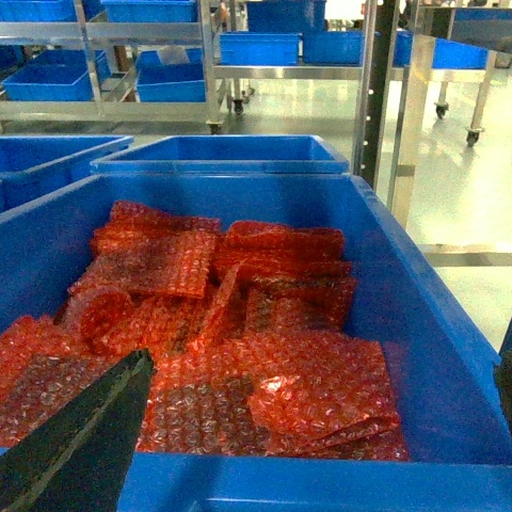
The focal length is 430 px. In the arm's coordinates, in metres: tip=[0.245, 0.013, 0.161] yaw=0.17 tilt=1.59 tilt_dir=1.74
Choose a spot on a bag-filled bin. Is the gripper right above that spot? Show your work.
Bag-filled bin: pixel (360, 484)
Going straight down, the gripper lands at: (311, 483)
Offset right in the image: about 0.014 m
Offset up in the image: about 0.001 m
Image right, in the arm's axes = (cos(yaw), sin(yaw)) = (cos(0.17), sin(0.17)) = (0.986, 0.169)
Image up, in the arm's axes = (-sin(yaw), cos(yaw)) = (-0.169, 0.986)
Move = offset right * image right + offset up * image up = 0.014 * (0.986, 0.169) + 0.001 * (-0.169, 0.986) = (0.014, 0.003) m
Target = tip + move = (0.245, 0.013) + (0.014, 0.003) = (0.259, 0.016) m
Length of the move = sqrt(0.014^2 + 0.003^2) = 0.014 m
Lined up (within 0.02 m)? 0.014 < 0.02, so yes
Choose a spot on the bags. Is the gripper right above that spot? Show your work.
Bags: pixel (209, 341)
Going straight down, the gripper lands at: (311, 483)
Offset right in the image: about -0.066 m
Offset up in the image: about 0.179 m
Image right, in the arm's axes = (cos(yaw), sin(yaw)) = (cos(0.17), sin(0.17)) = (0.986, 0.169)
Image up, in the arm's axes = (-sin(yaw), cos(yaw)) = (-0.169, 0.986)
Move = offset right * image right + offset up * image up = -0.066 * (0.986, 0.169) + 0.179 * (-0.169, 0.986) = (-0.095, 0.165) m
Target = tip + move = (0.245, 0.013) + (-0.095, 0.165) = (0.150, 0.178) m
Length of the move = sqrt((-0.095)^2 + 0.165^2) = 0.190 m
Lined up (within 0.02 m)? 0.190 >= 0.02, so no
